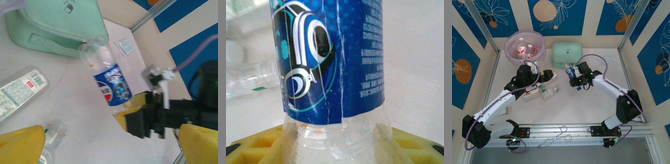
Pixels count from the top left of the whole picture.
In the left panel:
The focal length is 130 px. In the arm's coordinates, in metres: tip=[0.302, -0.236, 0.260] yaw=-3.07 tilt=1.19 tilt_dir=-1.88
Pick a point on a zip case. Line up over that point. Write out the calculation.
Zip case: pixel (61, 25)
Going straight down, the gripper lands at: (23, 156)
Offset right in the picture ≈ -0.025 m (measured in the arm's xy plane; from this camera angle, the point appears right of the landing spot)
Offset up in the picture ≈ 0.264 m
Picture right, in the arm's axes = (cos(yaw), sin(yaw)) = (cos(-3.07), sin(-3.07)) = (-0.997, -0.072)
Picture up, in the arm's axes = (-sin(yaw), cos(yaw)) = (0.072, -0.997)
Move = offset right × picture right + offset up × picture up = -0.025 × (-0.997, -0.072) + 0.264 × (0.072, -0.997) = (0.044, -0.261) m
Target = tip + move = (0.302, -0.236) + (0.044, -0.261) = (0.346, -0.497) m
Length of the move = √(0.044² + (-0.261)²) = 0.265 m
Already lined up (within 0.02 m)? 0.265 ≥ 0.02, so no
